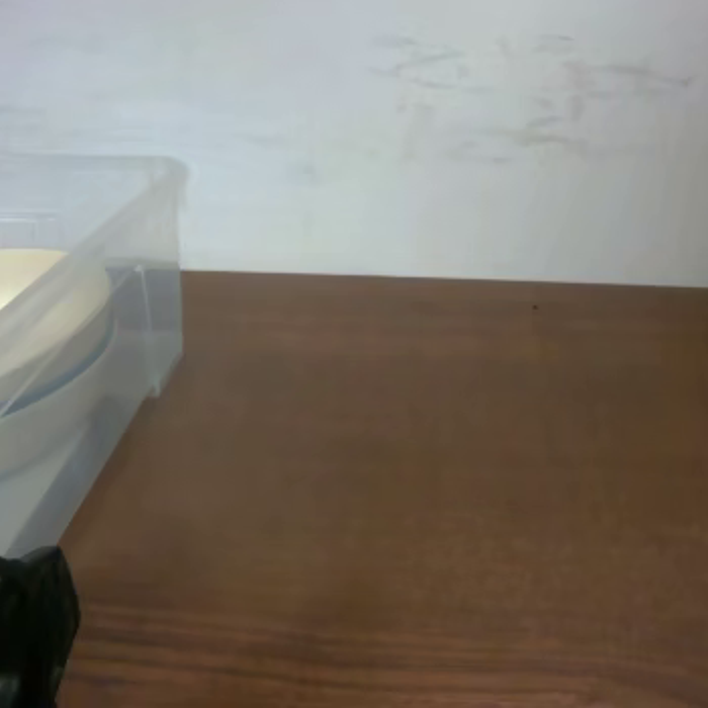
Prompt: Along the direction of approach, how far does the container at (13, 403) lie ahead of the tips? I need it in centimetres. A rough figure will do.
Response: 18

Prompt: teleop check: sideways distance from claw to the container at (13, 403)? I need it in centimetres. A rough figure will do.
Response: left by 17

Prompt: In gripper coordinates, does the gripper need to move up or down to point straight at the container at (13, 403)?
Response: down

